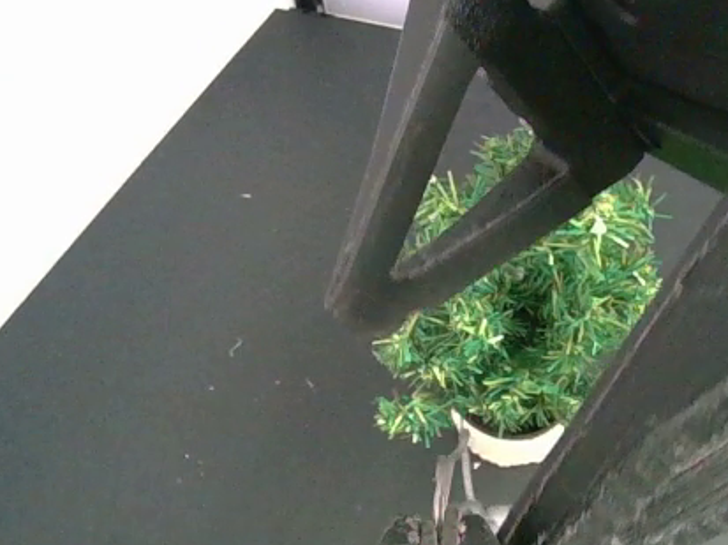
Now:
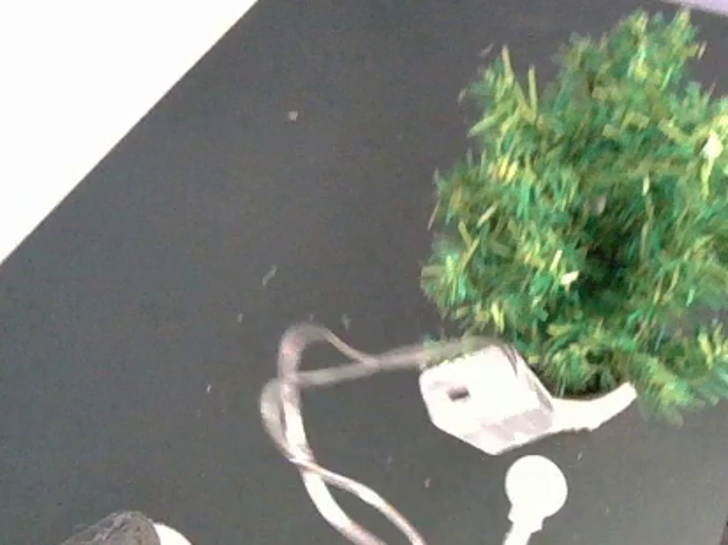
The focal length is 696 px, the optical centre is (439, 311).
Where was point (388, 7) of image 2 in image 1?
[329, 89]
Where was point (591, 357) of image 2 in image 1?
[524, 402]
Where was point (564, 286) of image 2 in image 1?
[494, 345]
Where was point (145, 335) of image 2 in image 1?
[123, 412]
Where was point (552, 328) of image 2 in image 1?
[487, 382]
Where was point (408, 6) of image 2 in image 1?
[346, 86]
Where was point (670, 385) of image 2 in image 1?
hidden
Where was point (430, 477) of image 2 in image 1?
[398, 519]
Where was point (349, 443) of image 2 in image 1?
[322, 495]
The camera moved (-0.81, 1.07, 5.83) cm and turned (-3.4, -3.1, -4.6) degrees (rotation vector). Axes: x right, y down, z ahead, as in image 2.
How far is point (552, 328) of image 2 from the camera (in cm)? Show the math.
In image 1: (487, 382)
Lens distortion: small
Without the rotation = (487, 382) rotated by (3.4, 3.1, 4.6) degrees = (520, 346)
Shift in x = 520 − 552 = -32 px
Pixels from centre = 520 − 439 = 81 px
Depth = (focal length × move right − pixels from centre × move ahead) / shift = (696 × (-0.81) − 81 × 5.83) / (-32) = (-563.76 − 472.23) / (-32) = -1035.99 / (-32) = 32.4 cm
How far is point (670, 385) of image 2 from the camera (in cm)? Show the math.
In image 1: hidden, so can't triangulate
Depth by eye ≈ 33.4 cm
